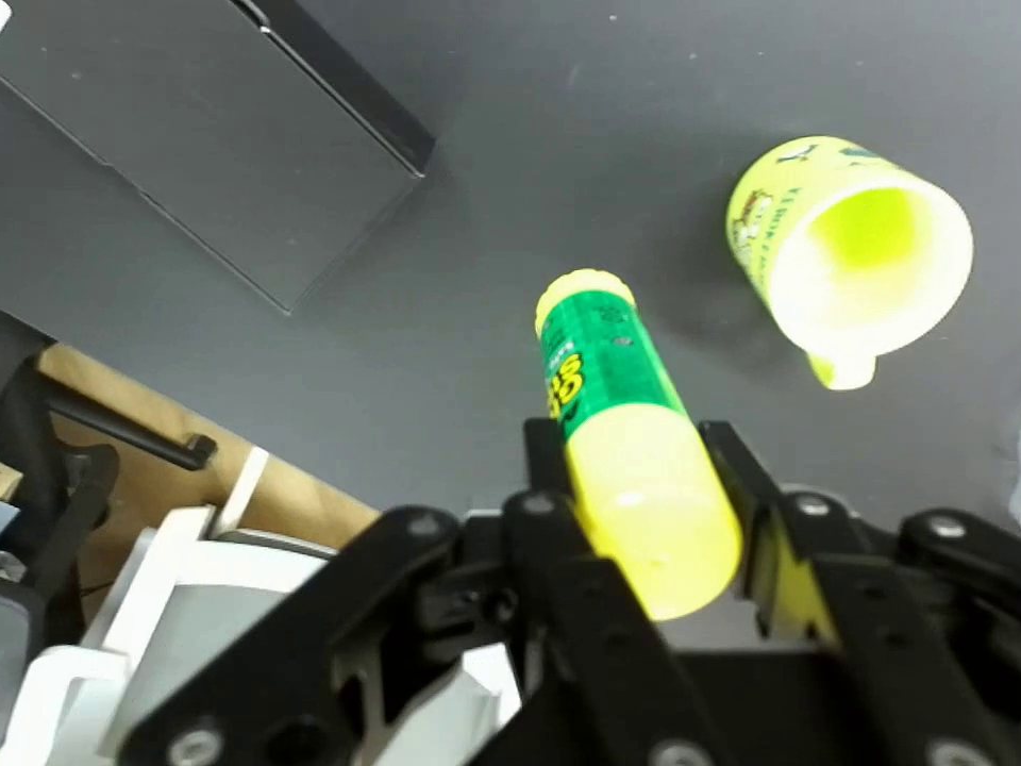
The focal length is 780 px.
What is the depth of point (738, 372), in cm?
48.9
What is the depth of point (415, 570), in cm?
10.9
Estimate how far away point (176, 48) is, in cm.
33.2
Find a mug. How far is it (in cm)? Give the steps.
Position in the image: (846, 232)
Edges: (769, 152), (924, 333)
Apparent size = sqrt((924 - 769)**2 + (333 - 152)**2) = 238 px
True size ~ 12.0 cm
Depth = focal length * true size / apparent size = 780 * 12.0 / 238 = 39.3 cm
